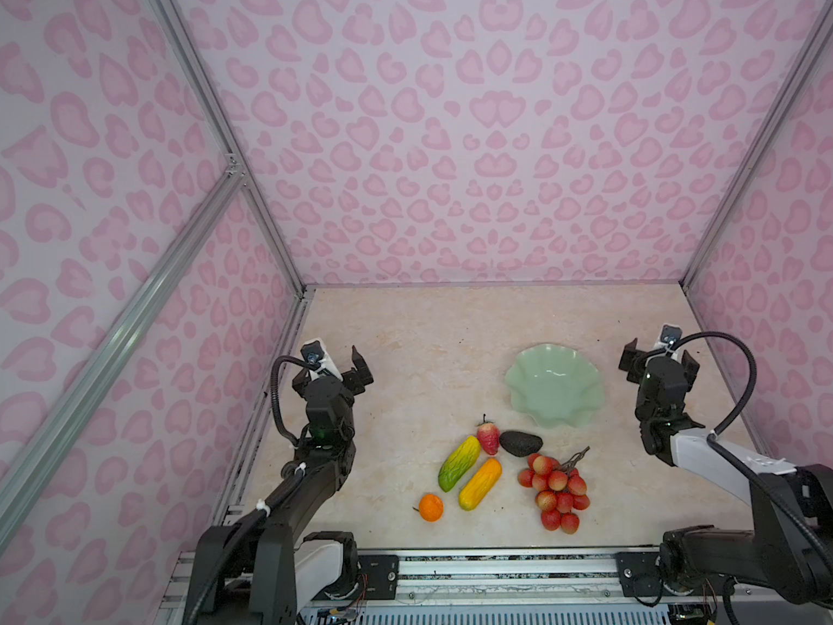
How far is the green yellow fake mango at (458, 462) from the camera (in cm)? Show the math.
Endpoints: (437, 483), (479, 442)
True size ≈ 12.0 cm
Apparent size = √((479 − 437)² + (483 − 442)²) = 59 px
Focal length ≈ 410 px
Distance from the camera = focal length × true size ÷ apparent size = 410 × 12.0 ÷ 59 = 83.4 cm
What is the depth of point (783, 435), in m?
0.911
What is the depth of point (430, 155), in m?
0.967
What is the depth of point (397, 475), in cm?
87.3
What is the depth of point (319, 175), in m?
0.999
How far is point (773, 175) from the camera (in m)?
0.922
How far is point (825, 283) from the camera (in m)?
0.805
